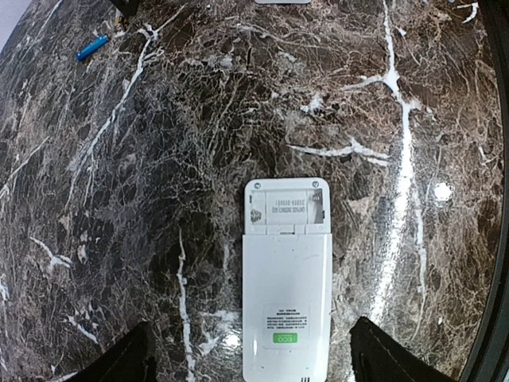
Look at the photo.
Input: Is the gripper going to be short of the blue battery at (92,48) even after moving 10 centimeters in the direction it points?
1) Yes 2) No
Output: 1)
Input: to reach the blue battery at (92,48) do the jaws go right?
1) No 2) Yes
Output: 1)
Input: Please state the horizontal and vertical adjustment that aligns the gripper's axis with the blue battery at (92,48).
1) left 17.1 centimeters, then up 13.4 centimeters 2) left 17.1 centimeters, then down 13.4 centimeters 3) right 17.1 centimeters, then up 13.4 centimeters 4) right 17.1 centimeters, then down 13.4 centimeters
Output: 1)
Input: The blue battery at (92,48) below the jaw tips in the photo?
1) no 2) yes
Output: 1)
